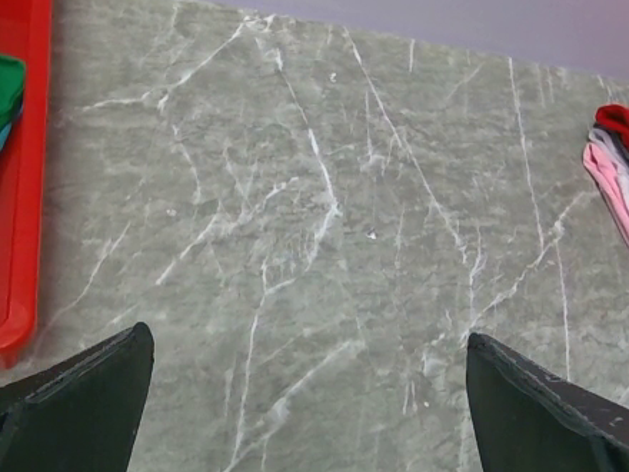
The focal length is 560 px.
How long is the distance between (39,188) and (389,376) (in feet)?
0.933

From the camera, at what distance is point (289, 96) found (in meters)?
0.575

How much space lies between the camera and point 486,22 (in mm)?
707

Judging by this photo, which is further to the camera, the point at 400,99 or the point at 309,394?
the point at 400,99

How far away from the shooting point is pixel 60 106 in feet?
1.578

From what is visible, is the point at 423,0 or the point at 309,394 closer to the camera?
the point at 309,394

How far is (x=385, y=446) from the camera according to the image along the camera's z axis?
0.407 meters

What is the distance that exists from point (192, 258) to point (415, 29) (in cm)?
43.2

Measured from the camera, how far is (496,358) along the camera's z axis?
121 mm

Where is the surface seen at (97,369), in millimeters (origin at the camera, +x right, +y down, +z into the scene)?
(-44, 27, 114)

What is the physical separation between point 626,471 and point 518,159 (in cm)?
62.1

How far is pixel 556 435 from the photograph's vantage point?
0.283ft

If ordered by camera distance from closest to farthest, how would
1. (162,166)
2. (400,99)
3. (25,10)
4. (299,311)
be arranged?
(299,311), (162,166), (25,10), (400,99)

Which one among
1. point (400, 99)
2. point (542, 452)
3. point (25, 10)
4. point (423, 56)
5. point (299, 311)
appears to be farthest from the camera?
point (423, 56)

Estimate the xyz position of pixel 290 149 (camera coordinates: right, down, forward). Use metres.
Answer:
(-0.022, -0.081, 0.538)

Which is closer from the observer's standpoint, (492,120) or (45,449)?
(45,449)

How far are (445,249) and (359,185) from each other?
10.3 centimetres

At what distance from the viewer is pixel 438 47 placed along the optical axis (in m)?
0.709

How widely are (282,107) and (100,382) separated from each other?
0.475m

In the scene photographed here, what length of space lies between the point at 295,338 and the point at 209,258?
9.3 cm

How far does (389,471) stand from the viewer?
39.8 cm

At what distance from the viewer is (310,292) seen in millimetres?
460

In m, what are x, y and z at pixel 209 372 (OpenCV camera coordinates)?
(-0.075, 0.098, 0.397)
